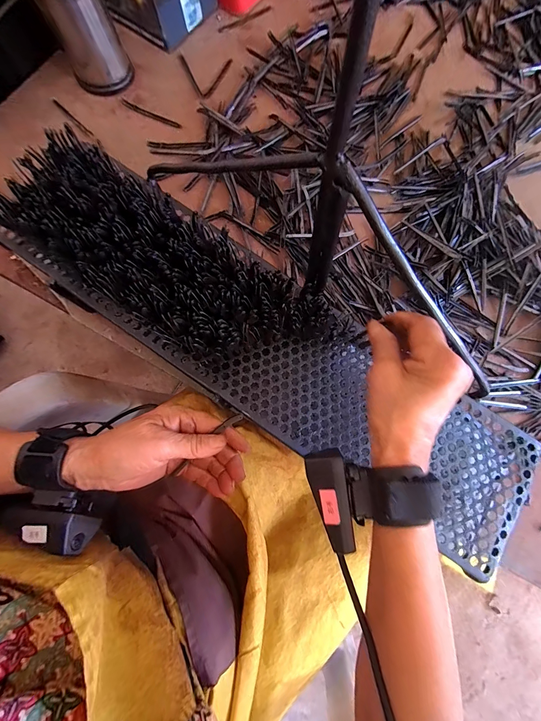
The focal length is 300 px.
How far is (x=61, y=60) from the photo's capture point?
501mm

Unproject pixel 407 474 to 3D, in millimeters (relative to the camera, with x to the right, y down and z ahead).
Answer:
(88, 73, 178)

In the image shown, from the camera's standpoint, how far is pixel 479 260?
15.39 inches

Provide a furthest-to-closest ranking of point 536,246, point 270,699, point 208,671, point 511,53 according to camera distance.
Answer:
point 511,53 > point 536,246 > point 270,699 > point 208,671

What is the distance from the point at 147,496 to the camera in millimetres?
364

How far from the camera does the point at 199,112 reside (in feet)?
1.57

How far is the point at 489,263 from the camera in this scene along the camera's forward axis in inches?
15.30

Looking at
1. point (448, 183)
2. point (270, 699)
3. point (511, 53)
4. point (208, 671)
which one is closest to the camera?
point (208, 671)

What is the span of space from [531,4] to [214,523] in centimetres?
94.9

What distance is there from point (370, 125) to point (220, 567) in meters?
0.65

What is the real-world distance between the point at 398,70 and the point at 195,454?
2.129 ft

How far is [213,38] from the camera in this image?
0.52 meters

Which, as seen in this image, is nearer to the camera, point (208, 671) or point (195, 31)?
point (208, 671)

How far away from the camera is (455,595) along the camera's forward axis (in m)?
0.75

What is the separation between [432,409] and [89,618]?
0.854ft

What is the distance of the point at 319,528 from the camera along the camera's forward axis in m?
0.38

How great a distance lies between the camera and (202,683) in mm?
273

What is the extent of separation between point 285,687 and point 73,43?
2.757 feet

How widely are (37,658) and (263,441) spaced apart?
0.26m

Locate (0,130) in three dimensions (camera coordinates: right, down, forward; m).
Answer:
(-0.388, -0.333, 0.497)

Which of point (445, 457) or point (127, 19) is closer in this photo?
point (445, 457)

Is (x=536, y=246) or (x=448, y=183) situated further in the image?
(x=448, y=183)

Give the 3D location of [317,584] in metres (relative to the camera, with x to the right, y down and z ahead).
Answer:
(0.060, 0.274, 0.349)
